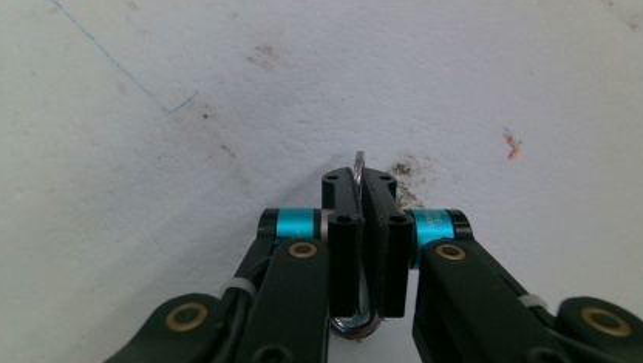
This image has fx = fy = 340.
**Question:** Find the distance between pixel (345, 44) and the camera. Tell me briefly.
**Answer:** I'd say 5.5 in.

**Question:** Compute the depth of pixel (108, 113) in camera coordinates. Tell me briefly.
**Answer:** I'd estimate 4.8 in.

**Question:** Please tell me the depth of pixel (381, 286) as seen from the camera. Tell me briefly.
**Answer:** Looks like 3.2 in.

